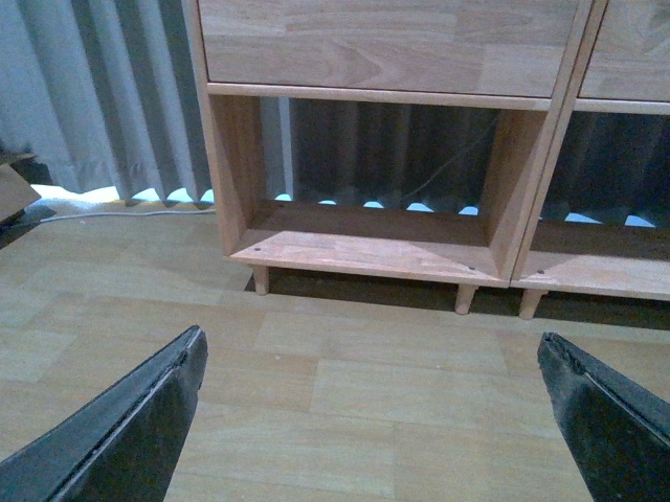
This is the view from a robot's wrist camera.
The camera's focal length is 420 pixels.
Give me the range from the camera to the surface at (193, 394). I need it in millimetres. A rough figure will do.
About 93 millimetres.
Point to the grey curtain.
(116, 94)
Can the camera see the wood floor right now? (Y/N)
Y
